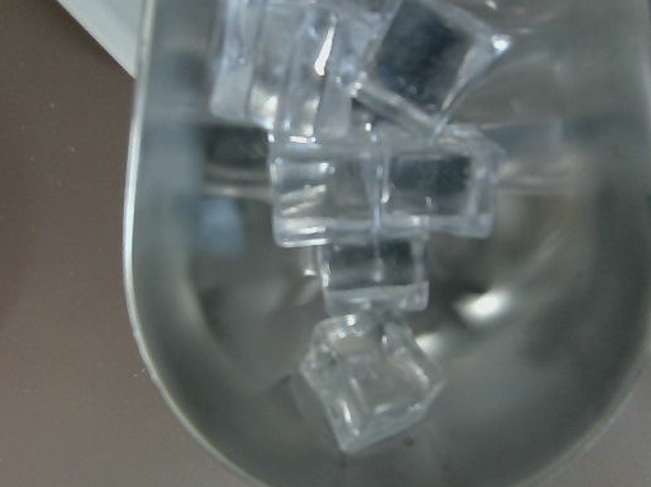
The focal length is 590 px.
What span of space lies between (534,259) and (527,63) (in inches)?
2.26

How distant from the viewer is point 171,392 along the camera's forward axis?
140 millimetres

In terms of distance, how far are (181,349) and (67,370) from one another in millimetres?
198

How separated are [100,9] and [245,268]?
13.9 centimetres

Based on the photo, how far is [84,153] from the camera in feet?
0.852

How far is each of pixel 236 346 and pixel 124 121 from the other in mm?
146

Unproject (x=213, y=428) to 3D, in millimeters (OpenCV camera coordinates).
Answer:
(-25, 42, 136)

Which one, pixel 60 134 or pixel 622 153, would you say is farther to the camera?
pixel 60 134

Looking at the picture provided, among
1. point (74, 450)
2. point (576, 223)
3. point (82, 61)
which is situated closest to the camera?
point (576, 223)

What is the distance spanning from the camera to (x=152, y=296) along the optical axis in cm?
15.0

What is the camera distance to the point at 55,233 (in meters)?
0.277

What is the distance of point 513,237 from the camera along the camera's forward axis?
0.166 metres

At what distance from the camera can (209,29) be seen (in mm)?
157

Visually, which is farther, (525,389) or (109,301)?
(109,301)

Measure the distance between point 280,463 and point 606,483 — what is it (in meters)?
0.307

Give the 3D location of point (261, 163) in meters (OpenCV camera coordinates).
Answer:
(-0.017, -0.021, 0.157)

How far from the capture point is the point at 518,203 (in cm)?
16.7

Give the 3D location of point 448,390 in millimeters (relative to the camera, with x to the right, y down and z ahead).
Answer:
(30, 36, 145)

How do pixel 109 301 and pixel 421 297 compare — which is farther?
pixel 109 301

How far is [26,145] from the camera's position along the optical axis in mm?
258

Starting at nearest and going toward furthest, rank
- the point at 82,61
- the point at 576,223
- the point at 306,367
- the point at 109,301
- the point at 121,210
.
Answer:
the point at 306,367 < the point at 576,223 < the point at 82,61 < the point at 121,210 < the point at 109,301

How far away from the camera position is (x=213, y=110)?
15.5 cm

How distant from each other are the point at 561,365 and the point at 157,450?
0.253 meters
